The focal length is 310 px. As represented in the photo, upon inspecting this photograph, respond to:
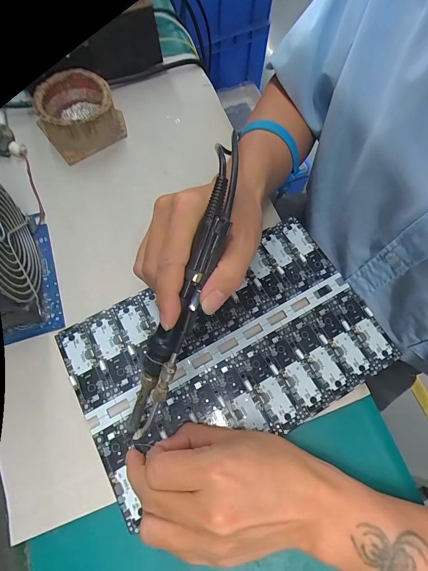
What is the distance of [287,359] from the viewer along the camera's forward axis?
0.950 feet

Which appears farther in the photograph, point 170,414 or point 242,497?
point 170,414

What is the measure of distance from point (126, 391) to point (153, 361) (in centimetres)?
6.6

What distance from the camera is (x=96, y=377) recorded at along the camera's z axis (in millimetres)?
280

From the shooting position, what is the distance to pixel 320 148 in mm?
364

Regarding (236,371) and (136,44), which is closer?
(236,371)

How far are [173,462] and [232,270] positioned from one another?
13.1 cm

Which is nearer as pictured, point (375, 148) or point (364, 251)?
point (375, 148)

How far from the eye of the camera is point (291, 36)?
0.329 metres

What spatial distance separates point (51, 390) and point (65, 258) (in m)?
0.130

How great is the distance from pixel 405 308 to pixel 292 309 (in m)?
0.120

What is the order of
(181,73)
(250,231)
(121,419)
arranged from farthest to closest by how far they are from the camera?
(181,73), (121,419), (250,231)

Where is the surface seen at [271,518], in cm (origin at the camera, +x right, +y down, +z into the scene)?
(3.6, 14.5, 19.5)

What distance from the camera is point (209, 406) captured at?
0.274 m

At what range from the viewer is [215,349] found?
0.292 meters

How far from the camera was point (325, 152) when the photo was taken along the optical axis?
1.158 feet

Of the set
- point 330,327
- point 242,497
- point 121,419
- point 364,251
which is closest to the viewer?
point 242,497

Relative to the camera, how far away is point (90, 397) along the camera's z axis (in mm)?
273

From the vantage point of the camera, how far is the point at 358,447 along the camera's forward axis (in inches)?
10.66

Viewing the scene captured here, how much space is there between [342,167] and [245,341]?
0.209 meters

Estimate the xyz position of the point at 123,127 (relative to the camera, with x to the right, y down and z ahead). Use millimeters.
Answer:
(-112, -195, 386)

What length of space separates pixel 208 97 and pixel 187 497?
1.517 feet

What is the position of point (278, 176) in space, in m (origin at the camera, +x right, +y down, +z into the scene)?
(0.068, -0.115, 0.331)
